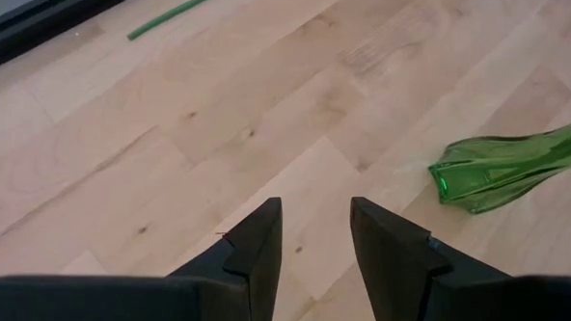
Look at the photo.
Which is closer to the camera if you compare the spot at pixel (366, 222) and the green vase at (517, 169)? the spot at pixel (366, 222)
Which is closer to the camera if you compare the spot at pixel (379, 309) and the spot at pixel (26, 0)? the spot at pixel (379, 309)
Which is closer to the camera if you compare the spot at pixel (352, 267) and the spot at pixel (565, 213)? the spot at pixel (352, 267)
Is the spot at pixel (225, 197) less than 30 centimetres away from where the picture was taken? (Y/N) Y
How far away does the spot at pixel (151, 80) sit from the point where this was shot? 26.6 centimetres
Kindly provide the distance between the green vase at (517, 169) and the spot at pixel (225, 197). 21.6 centimetres
